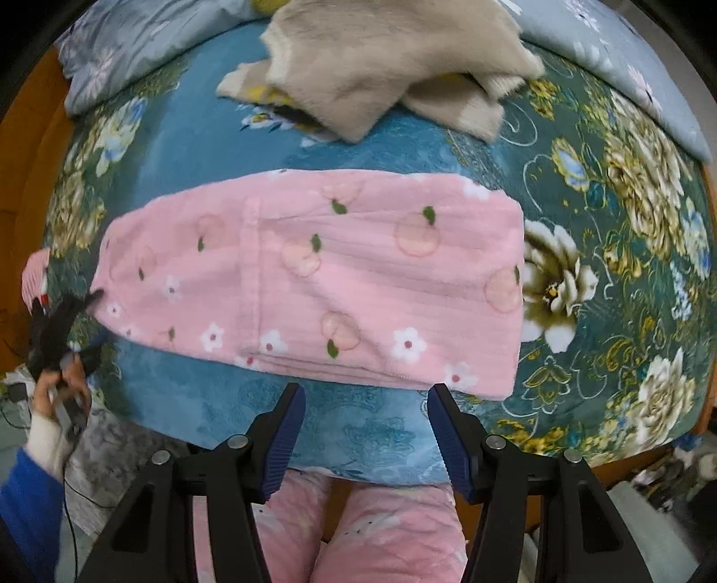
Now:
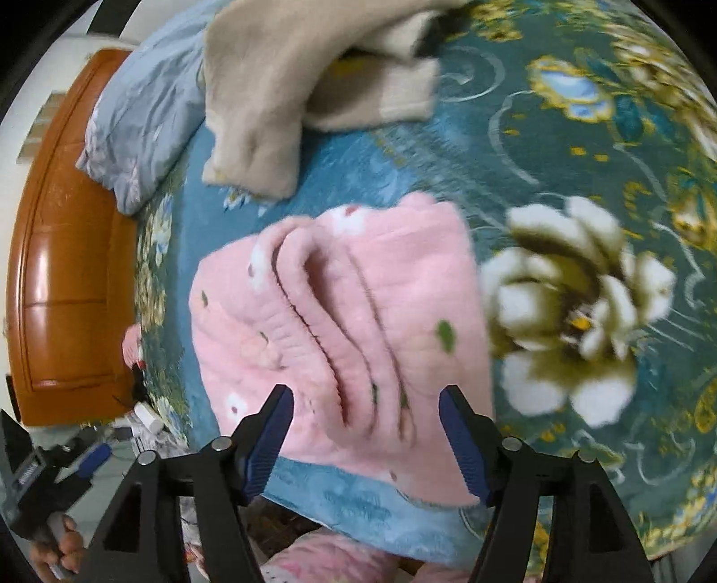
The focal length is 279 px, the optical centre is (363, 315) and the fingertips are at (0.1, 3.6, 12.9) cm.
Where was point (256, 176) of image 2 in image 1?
[340, 112]
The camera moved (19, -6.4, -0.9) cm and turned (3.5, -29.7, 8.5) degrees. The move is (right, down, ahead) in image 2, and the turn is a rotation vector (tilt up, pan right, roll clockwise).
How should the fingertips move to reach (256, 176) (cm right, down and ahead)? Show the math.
Match in image 1: (340, 112)
Lens distortion: noticeable, but triangulation still works here
With the camera's turn undone = (340, 112) rotated by (-3.5, 29.7, -8.5) degrees = (459, 119)
Parallax in x = 459 - 256 = 203 px
Pixels from centre = 459 - 363 = 96 px
Depth = (focal length * move right - pixels from centre * move ahead) / parallax = (279 * 19 - 96 * (-0.9)) / 203 = (5301 - (-86.4)) / 203 = 5387.4 / 203 = 26.5 cm
Right of the camera: about -12.0 cm
Down from the camera: about -15.5 cm
From the fingertips = (right, down, depth) - fingertips = (-12.0, -15.5, 26.5) - (0.1, 3.6, 12.9) = (-12.1, -19.1, 13.6) cm
Would the fingertips close on that exact spot? no
